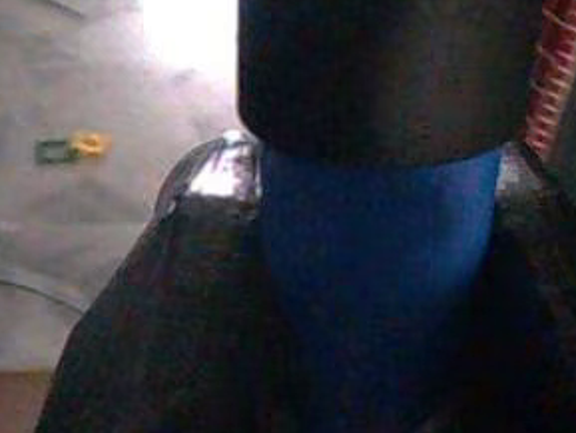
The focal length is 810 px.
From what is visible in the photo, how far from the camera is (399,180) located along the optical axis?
0.201ft

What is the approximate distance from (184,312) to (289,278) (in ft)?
0.036

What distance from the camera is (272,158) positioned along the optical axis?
0.067 meters

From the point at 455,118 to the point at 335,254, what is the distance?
0.015 metres

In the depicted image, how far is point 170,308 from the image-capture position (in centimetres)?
6.2

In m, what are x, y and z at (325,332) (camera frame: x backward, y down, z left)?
(-0.070, 0.010, -0.003)

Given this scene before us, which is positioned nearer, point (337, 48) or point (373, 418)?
point (337, 48)

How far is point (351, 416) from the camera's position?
0.250 ft

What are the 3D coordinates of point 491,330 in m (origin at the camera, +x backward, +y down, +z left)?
(-0.071, 0.010, -0.017)

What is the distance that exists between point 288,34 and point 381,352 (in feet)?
0.096

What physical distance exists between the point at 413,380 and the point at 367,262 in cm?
1.4

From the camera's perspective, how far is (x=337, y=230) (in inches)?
2.54

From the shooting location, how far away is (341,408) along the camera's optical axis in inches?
2.97

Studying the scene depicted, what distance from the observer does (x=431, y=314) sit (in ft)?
0.227

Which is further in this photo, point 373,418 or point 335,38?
point 373,418

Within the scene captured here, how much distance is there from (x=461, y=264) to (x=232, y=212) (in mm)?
20

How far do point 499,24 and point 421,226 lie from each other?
0.017 m

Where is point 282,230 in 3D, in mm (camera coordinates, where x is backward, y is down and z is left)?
(-68, 1, 1)

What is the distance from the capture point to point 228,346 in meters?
0.062

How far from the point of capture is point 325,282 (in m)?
0.067
